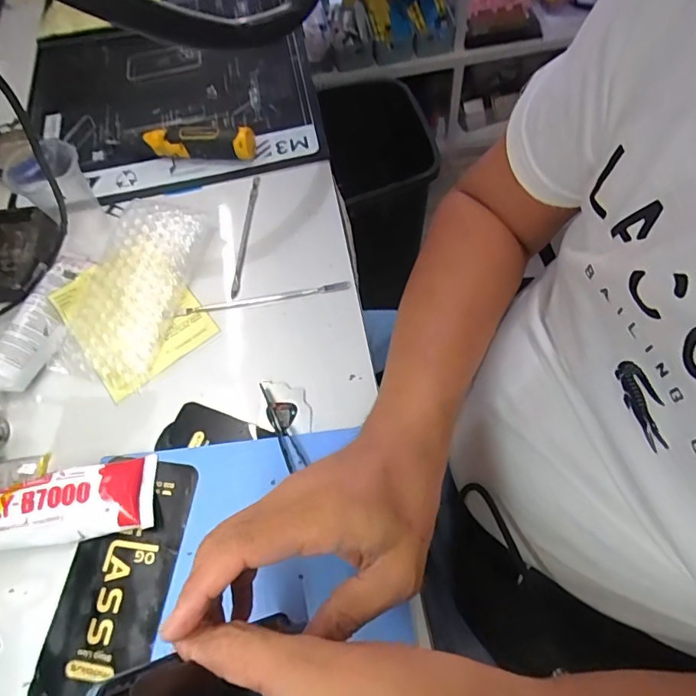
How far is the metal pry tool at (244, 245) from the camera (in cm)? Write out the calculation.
Edge pixels: (257, 175), (233, 299)
Actual span across the view ~ 12.2 cm
Apparent span = sqrt((257 - 233)**2 + (299 - 175)**2) = 126 px
Focal length ~ 500 px
Depth = focal length * actual span / apparent span = 500 * 12.2 / 126 = 48.4 cm
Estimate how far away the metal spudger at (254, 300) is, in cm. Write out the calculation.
Edge pixels: (177, 314), (350, 285)
Actual span across the view ~ 15.6 cm
Apparent span = sqrt((350 - 177)**2 + (314 - 285)**2) = 175 px
Depth = focal length * actual span / apparent span = 500 * 15.6 / 175 = 44.6 cm
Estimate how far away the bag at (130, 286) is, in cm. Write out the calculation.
Edge pixels: (190, 209), (110, 391)
Actual span across the view ~ 17.8 cm
Apparent span = sqrt((190 - 110)**2 + (391 - 209)**2) = 199 px
Depth = focal length * actual span / apparent span = 500 * 17.8 / 199 = 44.7 cm
